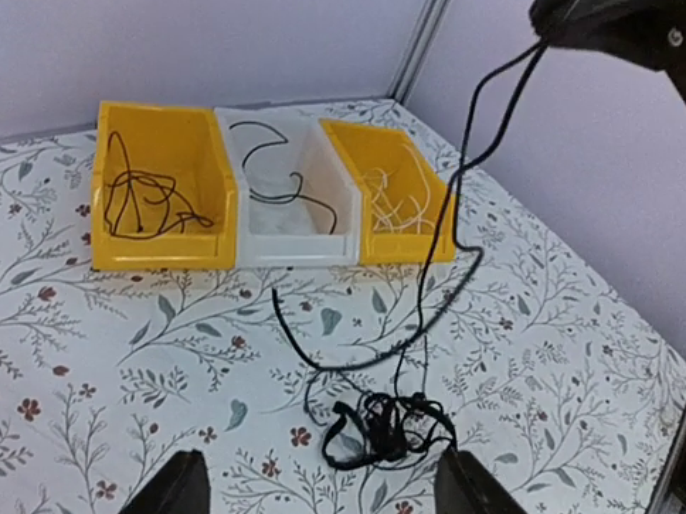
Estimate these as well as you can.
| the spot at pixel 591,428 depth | 441 millimeters |
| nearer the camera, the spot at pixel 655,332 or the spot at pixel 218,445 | The spot at pixel 218,445 |
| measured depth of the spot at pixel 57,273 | 359 millimeters |
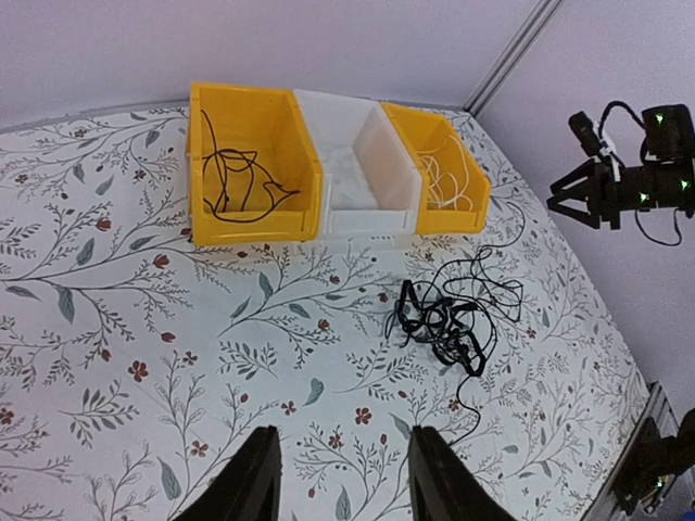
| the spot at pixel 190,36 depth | 386 millimeters |
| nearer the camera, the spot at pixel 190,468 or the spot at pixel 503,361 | The spot at pixel 190,468 |
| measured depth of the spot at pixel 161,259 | 317 millimeters |
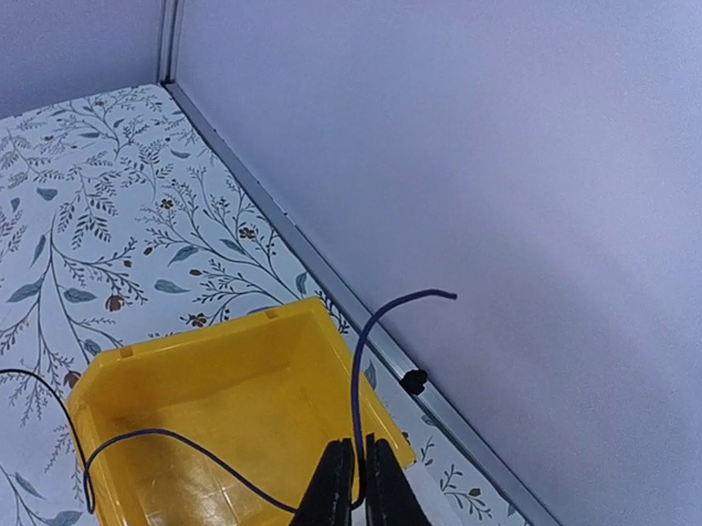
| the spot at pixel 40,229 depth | 280 millimeters |
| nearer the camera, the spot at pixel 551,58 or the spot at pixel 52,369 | The spot at pixel 551,58 |
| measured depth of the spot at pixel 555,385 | 240 millimeters |
